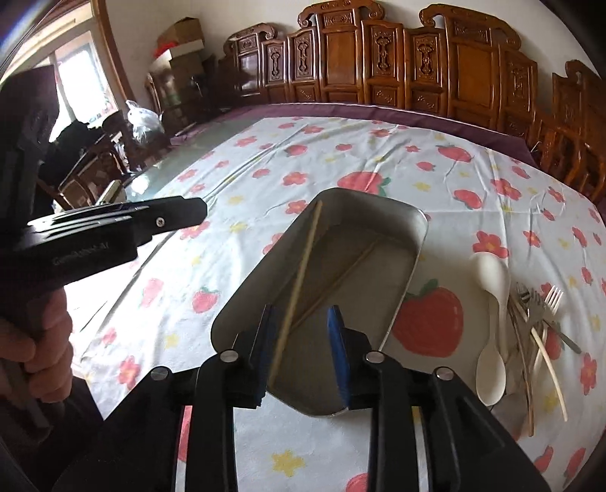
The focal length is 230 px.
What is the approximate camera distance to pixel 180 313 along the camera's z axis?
0.810 ft

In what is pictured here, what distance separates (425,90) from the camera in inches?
31.11

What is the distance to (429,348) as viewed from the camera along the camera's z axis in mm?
174

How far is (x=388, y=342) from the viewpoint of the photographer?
18.7 cm

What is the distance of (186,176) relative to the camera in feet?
1.635

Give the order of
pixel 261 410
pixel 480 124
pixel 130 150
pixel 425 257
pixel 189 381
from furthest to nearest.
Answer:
pixel 130 150, pixel 480 124, pixel 425 257, pixel 261 410, pixel 189 381

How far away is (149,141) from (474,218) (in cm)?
190.9

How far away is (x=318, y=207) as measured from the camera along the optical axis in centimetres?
25.5

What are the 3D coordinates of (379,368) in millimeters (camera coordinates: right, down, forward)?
(27, 38, 70)

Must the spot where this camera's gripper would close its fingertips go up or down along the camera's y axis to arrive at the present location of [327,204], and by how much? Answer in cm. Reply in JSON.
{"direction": "up", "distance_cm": 9.5}

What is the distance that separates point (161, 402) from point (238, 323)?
141 millimetres

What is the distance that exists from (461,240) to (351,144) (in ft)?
1.009

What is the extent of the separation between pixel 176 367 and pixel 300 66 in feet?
4.989

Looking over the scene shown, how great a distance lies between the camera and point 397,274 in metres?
0.229

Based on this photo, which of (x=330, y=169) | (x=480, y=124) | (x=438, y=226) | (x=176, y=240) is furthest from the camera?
(x=480, y=124)

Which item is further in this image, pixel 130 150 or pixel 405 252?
pixel 130 150

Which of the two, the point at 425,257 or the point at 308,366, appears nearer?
the point at 308,366

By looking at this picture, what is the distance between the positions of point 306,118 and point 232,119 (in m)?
0.870

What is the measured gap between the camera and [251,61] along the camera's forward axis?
1.187 metres

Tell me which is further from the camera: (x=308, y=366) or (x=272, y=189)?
(x=272, y=189)

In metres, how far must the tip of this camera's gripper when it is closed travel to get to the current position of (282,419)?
0.106

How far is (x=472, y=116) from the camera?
722 mm

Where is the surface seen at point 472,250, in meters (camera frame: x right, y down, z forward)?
(0.206, -0.006, 0.227)

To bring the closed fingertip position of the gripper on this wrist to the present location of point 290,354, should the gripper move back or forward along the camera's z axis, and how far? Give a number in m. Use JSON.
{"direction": "forward", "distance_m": 0.069}

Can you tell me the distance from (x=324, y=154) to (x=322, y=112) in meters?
0.735

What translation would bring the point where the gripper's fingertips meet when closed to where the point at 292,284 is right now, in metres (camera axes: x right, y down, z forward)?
(-0.011, -0.006, 0.116)

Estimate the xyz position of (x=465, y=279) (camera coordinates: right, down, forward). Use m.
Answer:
(0.178, 0.026, 0.207)
